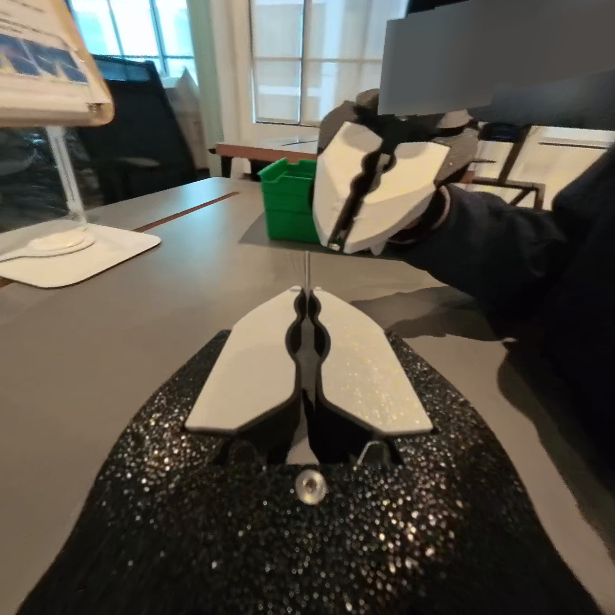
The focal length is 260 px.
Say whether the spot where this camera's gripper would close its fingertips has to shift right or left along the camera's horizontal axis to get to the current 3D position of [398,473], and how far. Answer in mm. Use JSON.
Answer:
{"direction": "right", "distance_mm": 18}

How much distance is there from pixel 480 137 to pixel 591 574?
2959mm

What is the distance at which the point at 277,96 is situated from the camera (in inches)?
145.79

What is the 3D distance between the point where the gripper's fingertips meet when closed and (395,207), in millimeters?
60

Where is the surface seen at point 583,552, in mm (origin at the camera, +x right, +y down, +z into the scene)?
(141, 126, 132)

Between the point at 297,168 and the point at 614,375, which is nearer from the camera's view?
the point at 614,375

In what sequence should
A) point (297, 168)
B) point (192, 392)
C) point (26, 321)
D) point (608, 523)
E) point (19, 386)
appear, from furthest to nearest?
point (297, 168) → point (26, 321) → point (19, 386) → point (608, 523) → point (192, 392)

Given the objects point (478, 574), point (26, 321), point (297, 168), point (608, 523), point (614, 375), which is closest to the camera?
point (478, 574)

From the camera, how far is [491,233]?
0.786ft

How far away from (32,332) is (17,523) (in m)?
0.17

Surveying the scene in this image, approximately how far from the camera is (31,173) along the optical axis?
2.26 meters

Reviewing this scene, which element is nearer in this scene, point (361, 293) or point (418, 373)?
point (418, 373)

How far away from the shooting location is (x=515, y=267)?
0.24 metres

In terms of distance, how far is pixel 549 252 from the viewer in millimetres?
237

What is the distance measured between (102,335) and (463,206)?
13.64 inches

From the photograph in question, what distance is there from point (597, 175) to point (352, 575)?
0.33 m

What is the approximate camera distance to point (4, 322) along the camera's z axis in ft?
0.80

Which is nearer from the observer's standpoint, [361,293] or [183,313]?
[183,313]

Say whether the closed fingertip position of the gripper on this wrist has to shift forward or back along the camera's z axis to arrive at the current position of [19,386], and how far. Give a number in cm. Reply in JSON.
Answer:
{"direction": "forward", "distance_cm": 4.6}

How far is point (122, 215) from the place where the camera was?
500 millimetres

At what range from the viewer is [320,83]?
11.374 feet

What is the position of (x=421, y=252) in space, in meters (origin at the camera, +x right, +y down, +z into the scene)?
(0.109, -0.053, 0.248)

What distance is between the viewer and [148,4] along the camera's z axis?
3336 mm

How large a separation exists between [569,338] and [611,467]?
8.7 cm

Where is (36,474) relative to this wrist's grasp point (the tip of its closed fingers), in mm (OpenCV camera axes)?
(-154, 104, 2)

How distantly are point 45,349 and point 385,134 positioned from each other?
31.4 centimetres

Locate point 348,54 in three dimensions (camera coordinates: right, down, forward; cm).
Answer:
(50.7, -316.6, 323.1)
